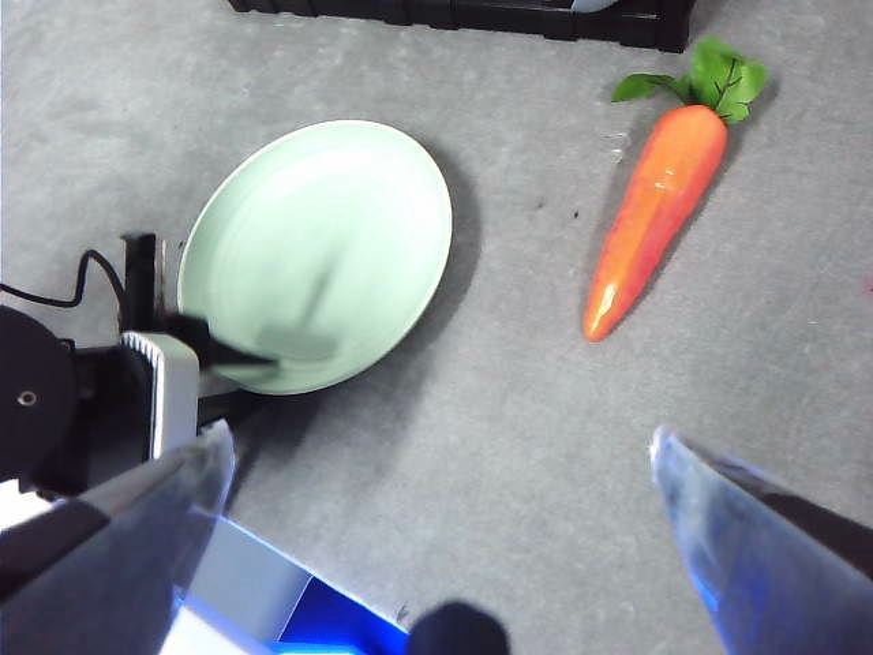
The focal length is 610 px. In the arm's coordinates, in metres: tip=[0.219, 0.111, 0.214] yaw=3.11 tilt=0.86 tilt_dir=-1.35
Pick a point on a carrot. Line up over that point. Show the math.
Carrot: pixel (654, 220)
Going straight down, the gripper lands at: (556, 551)
Offset right in the picture ~ 0.068 m
Offset up in the picture ~ 0.161 m
Picture right, in the arm's axes = (cos(yaw), sin(yaw)) = (cos(3.11), sin(3.11)) = (-1.000, 0.032)
Picture up, in the arm's axes = (-sin(yaw), cos(yaw)) = (-0.032, -1.000)
Move = offset right * picture right + offset up * picture up = 0.068 * (-1.000, 0.032) + 0.161 * (-0.032, -1.000) = (-0.073, -0.159) m
Goal = tip + move = (0.219, 0.111) + (-0.073, -0.159) = (0.146, -0.048) m
Length of the move = sqrt((-0.073)**2 + (-0.159)**2) = 0.175 m
Lined up before the move (within 0.02 m)? 0.175 >= 0.02, so no
